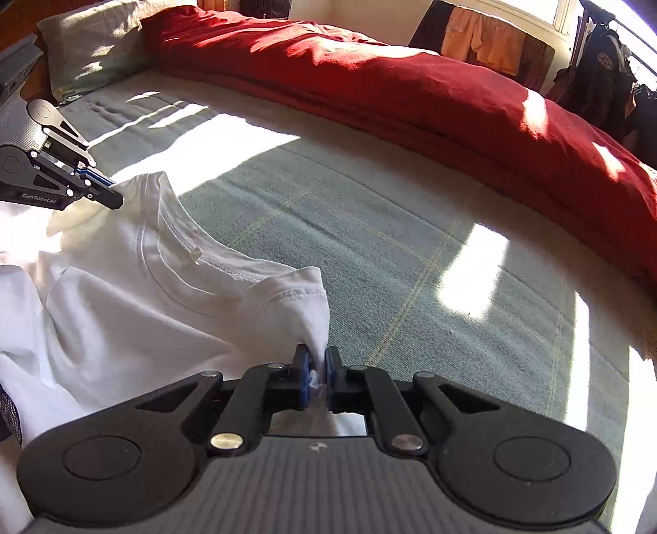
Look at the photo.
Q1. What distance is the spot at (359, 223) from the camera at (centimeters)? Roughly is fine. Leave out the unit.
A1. 31

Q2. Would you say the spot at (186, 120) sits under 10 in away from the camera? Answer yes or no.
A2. no

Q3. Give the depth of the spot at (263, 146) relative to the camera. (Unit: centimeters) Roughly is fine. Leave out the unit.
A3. 40

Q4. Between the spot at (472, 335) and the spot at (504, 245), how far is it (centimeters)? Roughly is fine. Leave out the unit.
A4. 15

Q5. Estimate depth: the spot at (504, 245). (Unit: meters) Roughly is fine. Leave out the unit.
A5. 0.31

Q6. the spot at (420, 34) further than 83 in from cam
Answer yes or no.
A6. no

